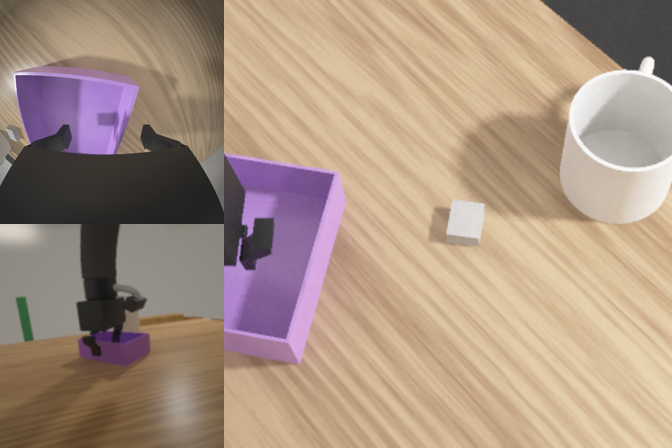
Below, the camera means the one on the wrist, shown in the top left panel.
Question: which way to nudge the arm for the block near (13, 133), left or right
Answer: Left.

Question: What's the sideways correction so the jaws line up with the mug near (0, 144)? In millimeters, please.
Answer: Left: 287 mm.

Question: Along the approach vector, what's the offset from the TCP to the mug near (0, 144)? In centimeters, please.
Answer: 1 cm.

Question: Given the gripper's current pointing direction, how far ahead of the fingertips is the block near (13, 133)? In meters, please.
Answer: 0.02 m.

